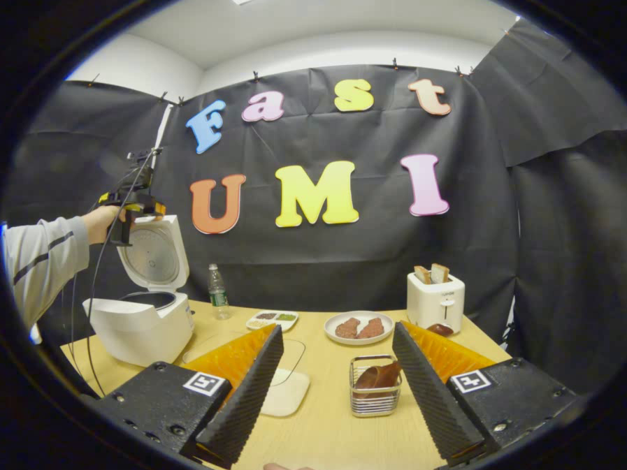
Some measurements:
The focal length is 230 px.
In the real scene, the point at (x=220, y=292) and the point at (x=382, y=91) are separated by 128 cm, point to point.
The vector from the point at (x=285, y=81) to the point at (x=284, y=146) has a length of 52 cm.
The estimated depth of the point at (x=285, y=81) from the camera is 99 cm.
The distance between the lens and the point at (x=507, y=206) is 72 cm.
